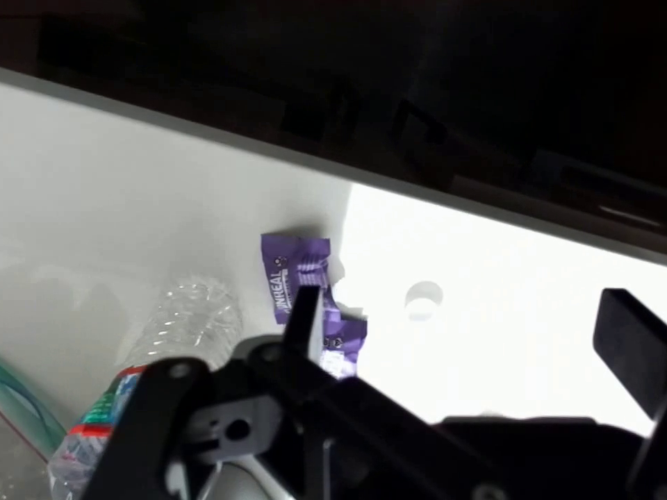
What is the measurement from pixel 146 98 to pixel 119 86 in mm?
19

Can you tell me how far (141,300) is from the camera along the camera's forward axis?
0.363 metres

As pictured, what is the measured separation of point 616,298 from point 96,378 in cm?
36.2

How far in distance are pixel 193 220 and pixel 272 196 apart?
0.179ft

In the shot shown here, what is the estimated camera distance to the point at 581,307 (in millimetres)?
399

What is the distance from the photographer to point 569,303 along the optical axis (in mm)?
397

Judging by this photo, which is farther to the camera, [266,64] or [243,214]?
[266,64]

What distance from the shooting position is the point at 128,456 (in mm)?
86

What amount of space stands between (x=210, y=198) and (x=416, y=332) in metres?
0.185

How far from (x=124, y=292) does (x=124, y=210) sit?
6.1 cm

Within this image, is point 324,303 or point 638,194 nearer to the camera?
point 324,303

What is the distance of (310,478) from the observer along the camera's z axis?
3.88 inches

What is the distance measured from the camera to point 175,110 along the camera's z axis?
0.395 meters

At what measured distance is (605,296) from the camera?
150 millimetres

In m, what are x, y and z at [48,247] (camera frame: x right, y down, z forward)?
(-0.184, -0.002, 0.342)

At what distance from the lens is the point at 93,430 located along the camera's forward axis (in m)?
0.242

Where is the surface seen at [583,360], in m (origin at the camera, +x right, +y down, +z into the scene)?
(0.213, 0.095, 0.423)

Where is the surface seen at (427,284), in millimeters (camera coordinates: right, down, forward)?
(71, 26, 377)

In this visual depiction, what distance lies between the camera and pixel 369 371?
0.406m

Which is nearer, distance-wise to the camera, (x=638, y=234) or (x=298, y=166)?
(x=298, y=166)

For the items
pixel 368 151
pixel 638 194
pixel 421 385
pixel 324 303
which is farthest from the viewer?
pixel 638 194

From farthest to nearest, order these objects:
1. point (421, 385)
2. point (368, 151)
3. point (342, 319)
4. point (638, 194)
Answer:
point (638, 194) → point (368, 151) → point (421, 385) → point (342, 319)

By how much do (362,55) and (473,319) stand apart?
3.065 ft
